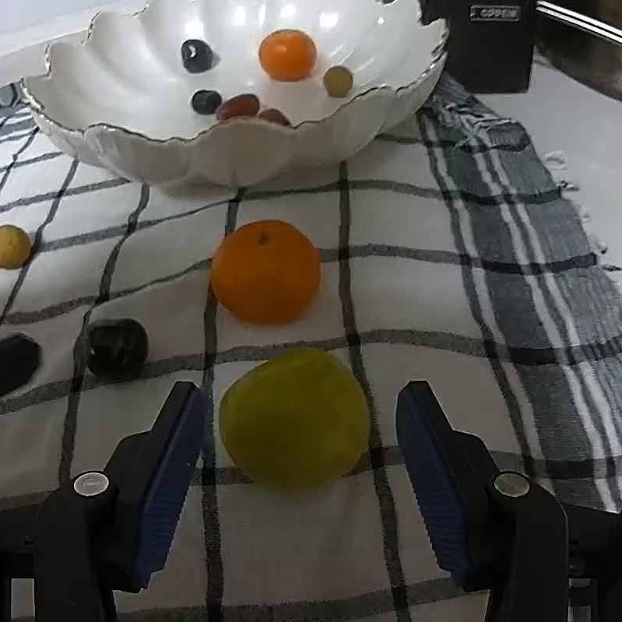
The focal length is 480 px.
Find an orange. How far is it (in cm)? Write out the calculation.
Position in the image: (265, 269)
Edge pixels: (210, 272), (319, 272)
Span in the image = 319 - 210 = 109 px
Real span ~ 4.6 cm
Depth = focal length * real span / span in the image = 480 * 4.6 / 109 = 20.3 cm
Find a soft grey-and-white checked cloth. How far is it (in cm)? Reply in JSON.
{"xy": [308, 613], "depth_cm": 12.5}
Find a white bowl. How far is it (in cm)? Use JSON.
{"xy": [109, 100], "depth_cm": 33.3}
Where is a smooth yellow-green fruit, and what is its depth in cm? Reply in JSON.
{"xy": [295, 424], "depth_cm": 13.5}
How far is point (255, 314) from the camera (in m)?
0.20
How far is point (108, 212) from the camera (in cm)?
27.1
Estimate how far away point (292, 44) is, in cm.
33.6
